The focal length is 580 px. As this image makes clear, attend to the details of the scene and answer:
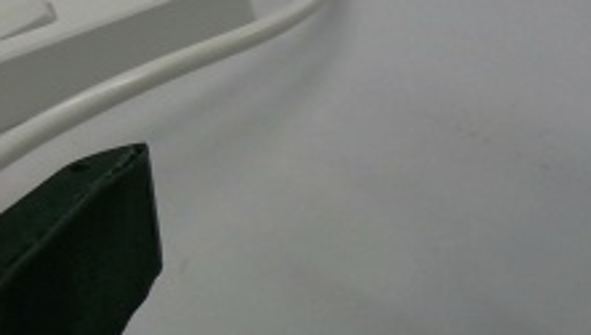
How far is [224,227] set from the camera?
0.16 m

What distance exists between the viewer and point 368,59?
196mm

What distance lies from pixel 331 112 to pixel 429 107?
0.102ft

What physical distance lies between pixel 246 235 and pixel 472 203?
0.06m

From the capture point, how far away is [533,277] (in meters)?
0.13

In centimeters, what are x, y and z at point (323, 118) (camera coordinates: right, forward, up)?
(0.9, 18.1, 1.6)

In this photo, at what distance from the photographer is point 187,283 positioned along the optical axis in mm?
151

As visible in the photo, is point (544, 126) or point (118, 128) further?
point (118, 128)

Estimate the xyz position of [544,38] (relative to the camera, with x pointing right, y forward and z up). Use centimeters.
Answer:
(8.7, 19.0, 4.5)

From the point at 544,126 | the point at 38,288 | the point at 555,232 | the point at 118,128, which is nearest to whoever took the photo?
the point at 38,288

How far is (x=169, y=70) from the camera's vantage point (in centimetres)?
16.2

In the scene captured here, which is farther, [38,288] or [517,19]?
[517,19]

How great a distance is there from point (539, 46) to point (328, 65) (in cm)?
7.3

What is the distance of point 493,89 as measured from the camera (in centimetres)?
17.8

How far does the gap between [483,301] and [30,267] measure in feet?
0.32

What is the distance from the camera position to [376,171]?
164 mm

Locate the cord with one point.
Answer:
[147, 86]

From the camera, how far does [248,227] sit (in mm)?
159
